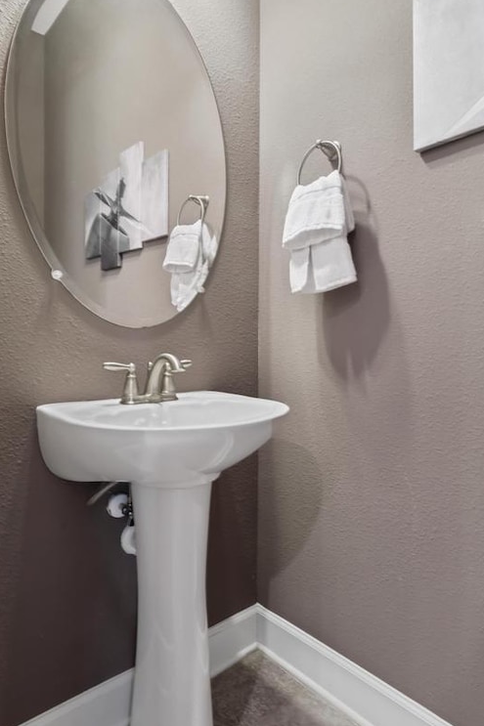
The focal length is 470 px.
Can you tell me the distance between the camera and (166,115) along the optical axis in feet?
4.39

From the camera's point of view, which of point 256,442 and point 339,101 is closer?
point 256,442

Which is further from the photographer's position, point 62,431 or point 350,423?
point 350,423

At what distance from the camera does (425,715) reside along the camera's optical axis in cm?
114

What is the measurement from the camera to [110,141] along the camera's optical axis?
4.07ft

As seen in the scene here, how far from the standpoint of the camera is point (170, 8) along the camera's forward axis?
133 cm

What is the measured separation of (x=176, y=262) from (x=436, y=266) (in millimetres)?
711

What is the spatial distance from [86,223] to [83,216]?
0.02m

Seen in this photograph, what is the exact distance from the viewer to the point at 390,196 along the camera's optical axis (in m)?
1.18

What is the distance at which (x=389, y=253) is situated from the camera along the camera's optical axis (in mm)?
1185

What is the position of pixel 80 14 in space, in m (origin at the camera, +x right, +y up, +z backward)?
(-0.40, 0.88, -1.18)

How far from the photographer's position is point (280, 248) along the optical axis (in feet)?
4.90

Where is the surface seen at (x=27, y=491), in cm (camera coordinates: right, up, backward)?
(-49, -29, -113)

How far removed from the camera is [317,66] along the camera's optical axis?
1354mm

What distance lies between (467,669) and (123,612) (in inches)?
33.5

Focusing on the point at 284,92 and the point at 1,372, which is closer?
the point at 1,372

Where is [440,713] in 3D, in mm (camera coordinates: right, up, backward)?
(465, -818, -1116)

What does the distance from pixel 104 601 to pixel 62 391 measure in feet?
1.83

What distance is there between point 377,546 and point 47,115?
1.35 meters

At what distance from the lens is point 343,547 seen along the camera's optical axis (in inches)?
52.3

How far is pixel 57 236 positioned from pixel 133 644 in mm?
1090
